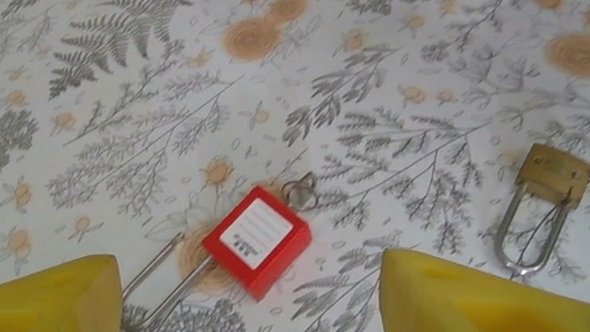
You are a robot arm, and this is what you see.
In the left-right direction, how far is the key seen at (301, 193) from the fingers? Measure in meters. right by 0.034 meters
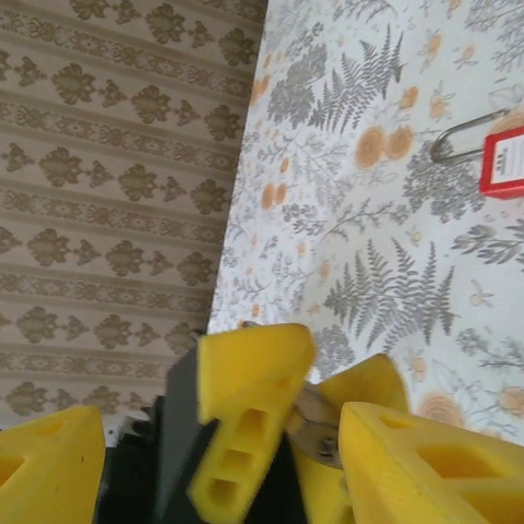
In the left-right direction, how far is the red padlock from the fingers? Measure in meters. right by 0.178 meters
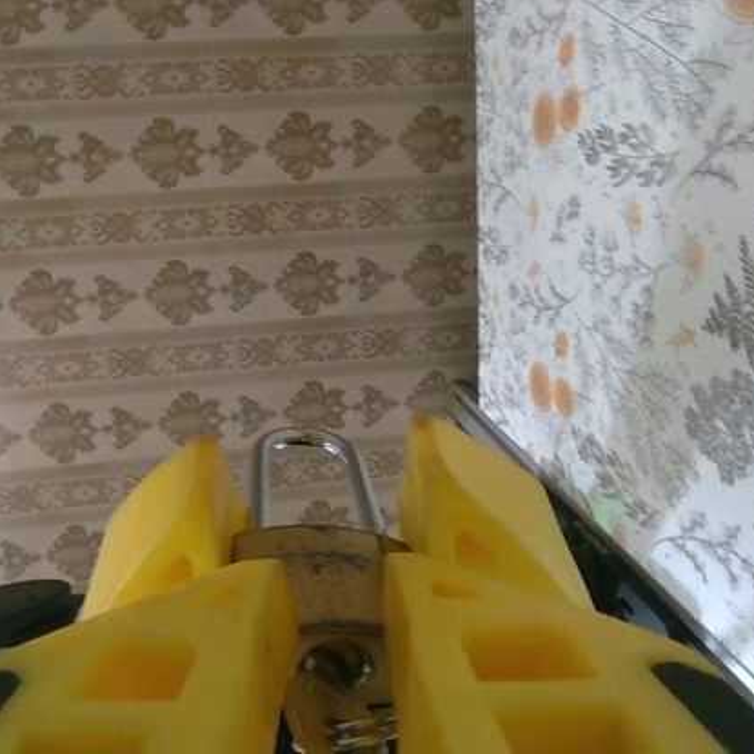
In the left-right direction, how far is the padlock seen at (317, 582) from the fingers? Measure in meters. left by 0.002 meters
